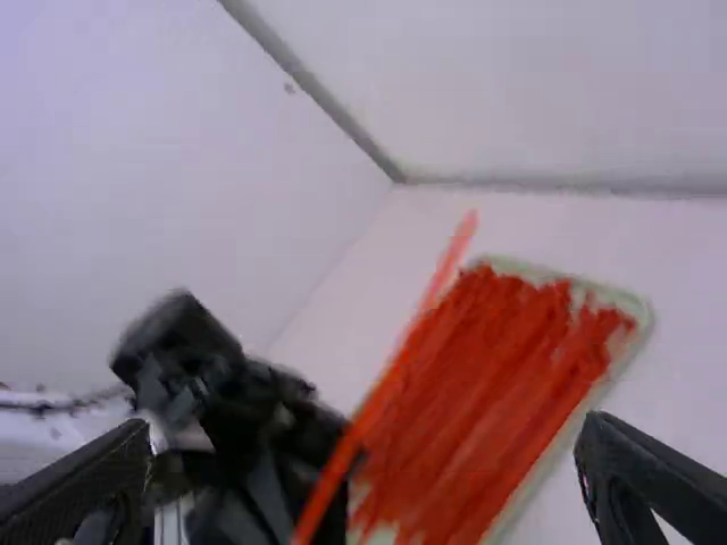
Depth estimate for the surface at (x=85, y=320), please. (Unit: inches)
About 31.9 inches.

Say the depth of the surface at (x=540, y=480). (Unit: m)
About 0.378 meters.

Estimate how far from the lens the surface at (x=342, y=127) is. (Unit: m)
About 0.925 meters.

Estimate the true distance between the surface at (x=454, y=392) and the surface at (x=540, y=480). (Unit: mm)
About 136 millimeters.

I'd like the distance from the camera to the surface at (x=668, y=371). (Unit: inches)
About 14.2 inches.

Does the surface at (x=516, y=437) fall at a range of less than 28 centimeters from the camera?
No.

